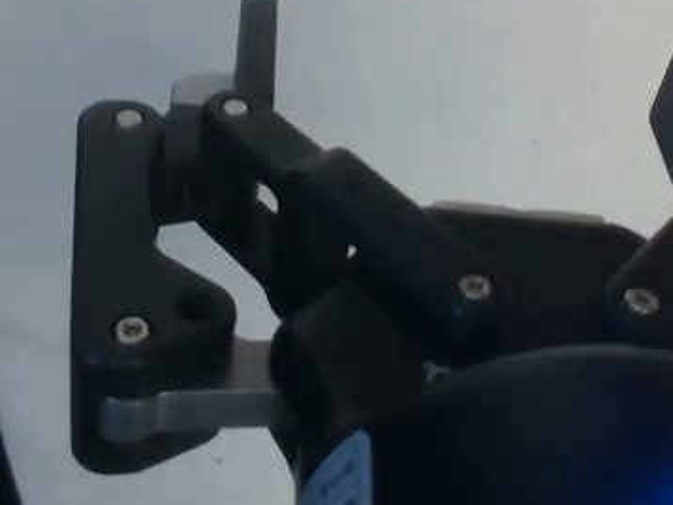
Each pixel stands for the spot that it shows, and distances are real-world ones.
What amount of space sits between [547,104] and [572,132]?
1.8 centimetres

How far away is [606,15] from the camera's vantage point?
41.8 centimetres

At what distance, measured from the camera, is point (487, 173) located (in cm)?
47.9

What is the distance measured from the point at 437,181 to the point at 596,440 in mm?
377

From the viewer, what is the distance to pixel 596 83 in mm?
441

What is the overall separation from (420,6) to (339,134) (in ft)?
0.233

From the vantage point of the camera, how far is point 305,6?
426mm

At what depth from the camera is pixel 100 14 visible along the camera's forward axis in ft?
1.429

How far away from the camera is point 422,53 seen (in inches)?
17.21

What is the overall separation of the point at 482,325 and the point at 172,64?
13.29 inches

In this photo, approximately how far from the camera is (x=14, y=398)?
622 millimetres

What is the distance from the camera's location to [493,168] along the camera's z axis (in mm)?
476

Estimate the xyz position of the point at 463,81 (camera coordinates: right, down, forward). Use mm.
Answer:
(50, -67, 445)

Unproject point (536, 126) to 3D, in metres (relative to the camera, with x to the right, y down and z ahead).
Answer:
(0.081, -0.051, 0.459)

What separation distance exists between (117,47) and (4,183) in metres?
0.098

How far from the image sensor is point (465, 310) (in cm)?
13.4

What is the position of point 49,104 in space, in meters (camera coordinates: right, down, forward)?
(-0.118, -0.061, 0.471)
